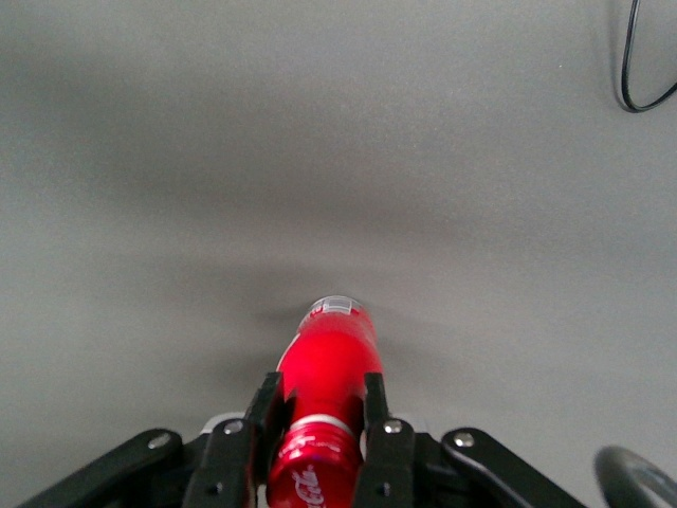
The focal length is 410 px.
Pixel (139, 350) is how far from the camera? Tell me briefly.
It's roughly 28.9 cm from the lens.
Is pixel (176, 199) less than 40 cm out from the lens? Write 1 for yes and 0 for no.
1
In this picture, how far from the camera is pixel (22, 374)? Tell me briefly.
It's roughly 28.8 cm from the lens.
